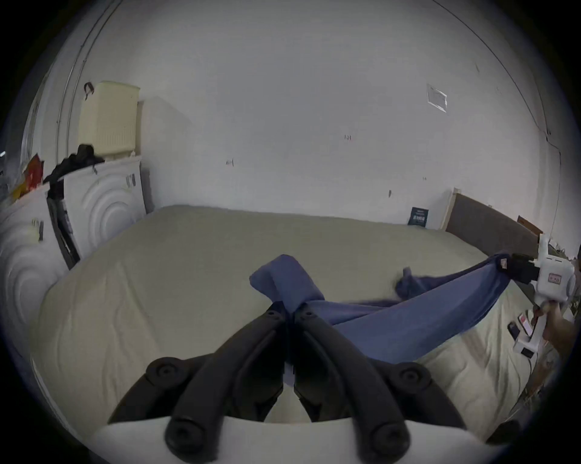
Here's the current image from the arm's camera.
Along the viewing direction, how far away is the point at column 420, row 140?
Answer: That's 0.790 meters.
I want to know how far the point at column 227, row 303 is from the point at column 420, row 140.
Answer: About 1.308 meters apart.
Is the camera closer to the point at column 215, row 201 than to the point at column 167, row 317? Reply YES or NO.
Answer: NO
